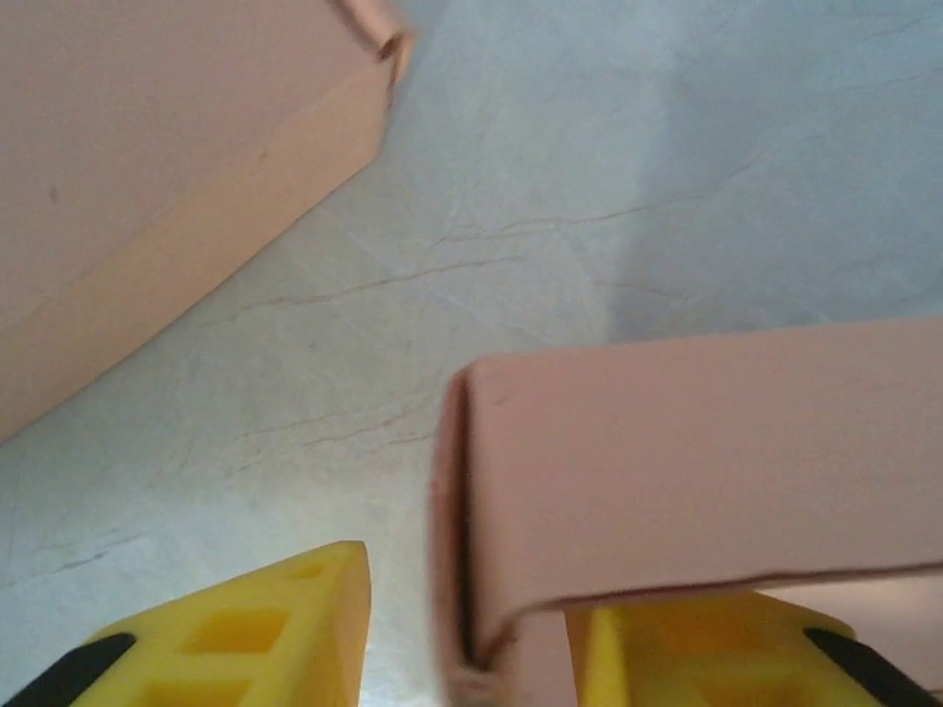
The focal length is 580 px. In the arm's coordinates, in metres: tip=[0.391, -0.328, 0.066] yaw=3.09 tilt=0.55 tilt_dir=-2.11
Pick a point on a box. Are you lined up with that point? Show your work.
Box: pixel (171, 131)
Where the gripper would land: (416, 513)
Offset right in the picture: about -0.044 m
Offset up in the picture: about 0.067 m
Picture right, in the arm's axes = (cos(yaw), sin(yaw)) = (cos(3.09), sin(3.09)) = (-0.999, 0.052)
Picture up, in the arm's axes = (-sin(yaw), cos(yaw)) = (-0.052, -0.999)
Move = offset right * picture right + offset up * picture up = -0.044 * (-0.999, 0.052) + 0.067 * (-0.052, -0.999) = (0.040, -0.069) m
Target = tip + move = (0.391, -0.328) + (0.040, -0.069) = (0.431, -0.397) m
Distance to move = sqrt(0.040^2 + (-0.069)^2) = 0.080 m
Lined up (within 0.02 m)? 0.080 >= 0.02, so no
